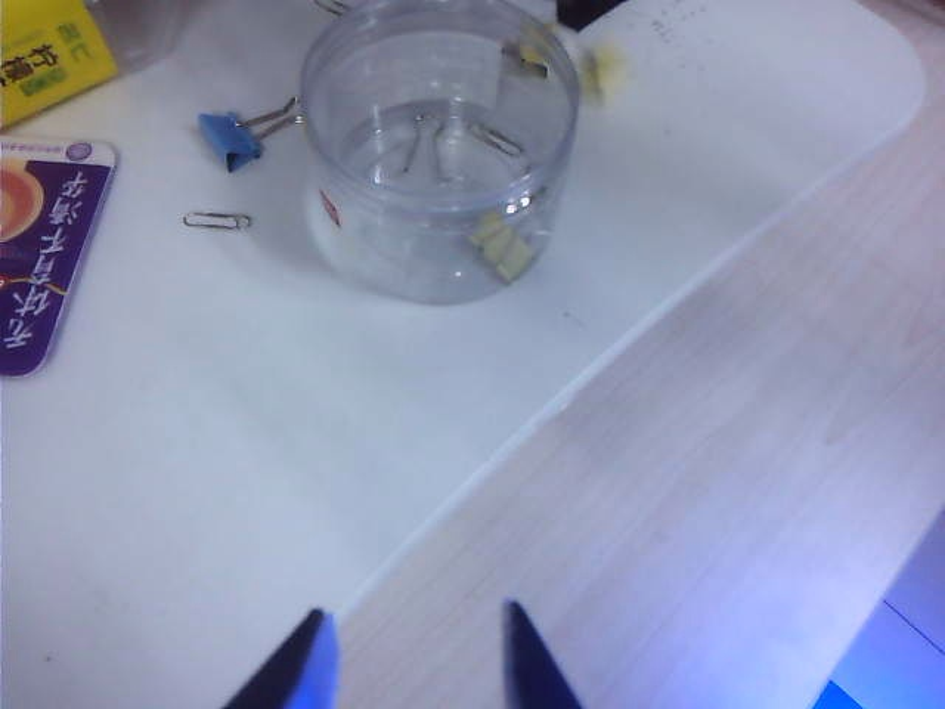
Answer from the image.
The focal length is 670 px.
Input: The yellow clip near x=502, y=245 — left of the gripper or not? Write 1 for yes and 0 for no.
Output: 0
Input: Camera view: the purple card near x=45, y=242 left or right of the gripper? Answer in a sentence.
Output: From the hand's current position, the purple card near x=45, y=242 is to the left.
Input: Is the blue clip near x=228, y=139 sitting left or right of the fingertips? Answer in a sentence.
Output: To center on the blue clip near x=228, y=139, the arm must translate left.
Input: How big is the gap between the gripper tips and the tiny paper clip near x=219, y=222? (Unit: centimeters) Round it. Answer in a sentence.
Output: The distance from the fingertips to the tiny paper clip near x=219, y=222 is 24 centimeters.
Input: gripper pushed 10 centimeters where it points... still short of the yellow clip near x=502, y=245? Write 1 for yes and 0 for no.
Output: 1
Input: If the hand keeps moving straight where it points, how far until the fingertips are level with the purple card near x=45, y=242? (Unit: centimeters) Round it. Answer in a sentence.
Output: The forward offset of the purple card near x=45, y=242 from the gripper's fingertips along the tool axis is 19 centimeters.
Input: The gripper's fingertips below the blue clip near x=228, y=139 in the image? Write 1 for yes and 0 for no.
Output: 1.
